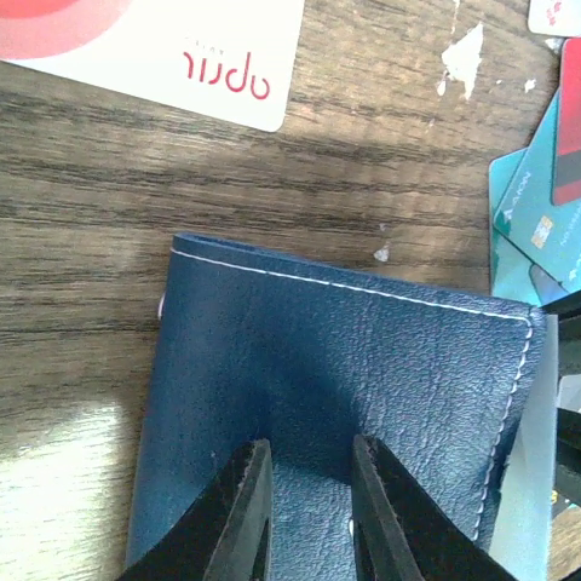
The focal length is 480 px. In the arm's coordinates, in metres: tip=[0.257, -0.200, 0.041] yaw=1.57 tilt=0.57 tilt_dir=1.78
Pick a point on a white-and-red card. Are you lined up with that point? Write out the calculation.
White-and-red card: pixel (210, 57)
Going straight down, the gripper lands at: (312, 467)
Offset right in the picture ≈ -0.003 m
Offset up in the picture ≈ 0.078 m
Picture right, in the arm's axes = (cos(yaw), sin(yaw)) = (cos(1.57), sin(1.57)) = (0.001, 1.000)
Picture up, in the arm's axes = (-sin(yaw), cos(yaw)) = (-1.000, 0.001)
Move = offset right * picture right + offset up * picture up = -0.003 * (0.001, 1.000) + 0.078 * (-1.000, 0.001) = (-0.078, -0.003) m
Goal = tip + move = (0.257, -0.200) + (-0.078, -0.003) = (0.179, -0.203) m
Distance to move = sqrt((-0.078)^2 + (-0.003)^2) = 0.078 m
Lined up (within 0.02 m)? 0.078 >= 0.02, so no
